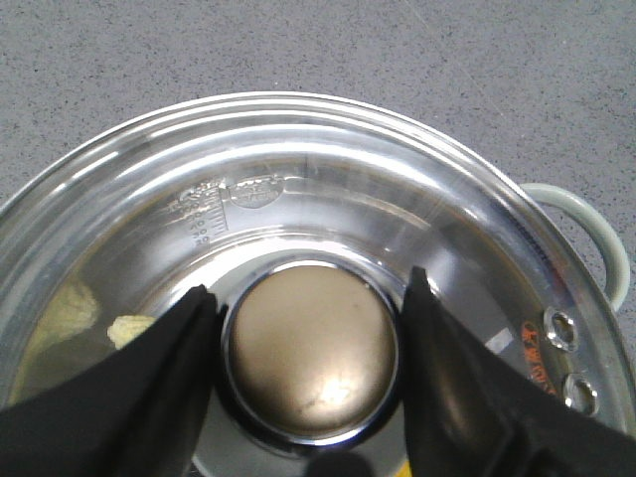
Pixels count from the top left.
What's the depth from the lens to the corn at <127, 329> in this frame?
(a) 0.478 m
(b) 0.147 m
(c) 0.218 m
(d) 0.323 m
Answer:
c
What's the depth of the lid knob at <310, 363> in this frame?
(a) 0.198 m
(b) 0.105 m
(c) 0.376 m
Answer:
b
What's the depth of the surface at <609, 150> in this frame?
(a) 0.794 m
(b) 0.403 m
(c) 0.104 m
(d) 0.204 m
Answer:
b
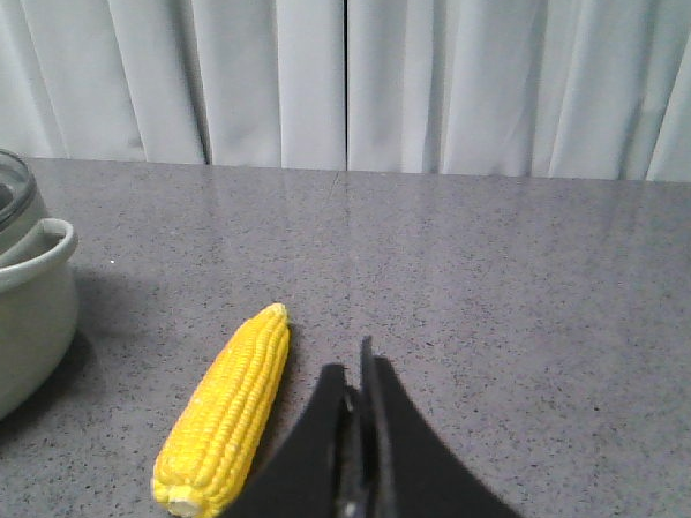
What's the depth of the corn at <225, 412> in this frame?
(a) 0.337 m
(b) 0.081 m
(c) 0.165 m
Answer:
a
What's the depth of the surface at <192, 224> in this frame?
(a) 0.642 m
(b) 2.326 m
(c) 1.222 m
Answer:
a
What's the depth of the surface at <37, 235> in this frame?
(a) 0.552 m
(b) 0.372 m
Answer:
b
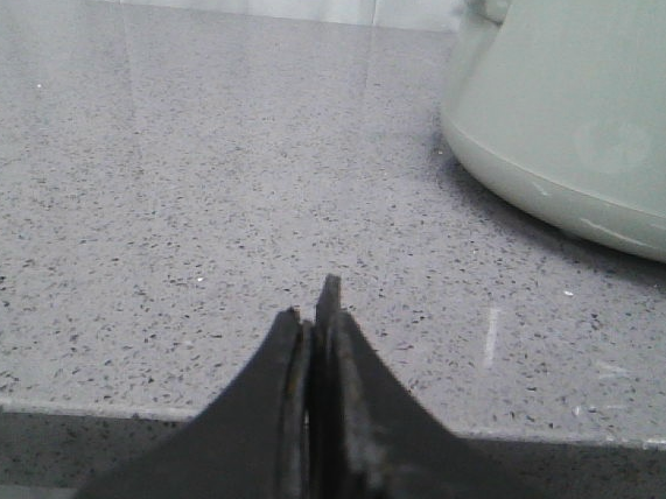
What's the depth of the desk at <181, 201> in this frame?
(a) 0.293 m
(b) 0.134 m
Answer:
a
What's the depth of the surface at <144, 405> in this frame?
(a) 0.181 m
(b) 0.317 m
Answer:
a
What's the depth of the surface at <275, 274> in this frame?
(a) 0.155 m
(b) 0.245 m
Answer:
b
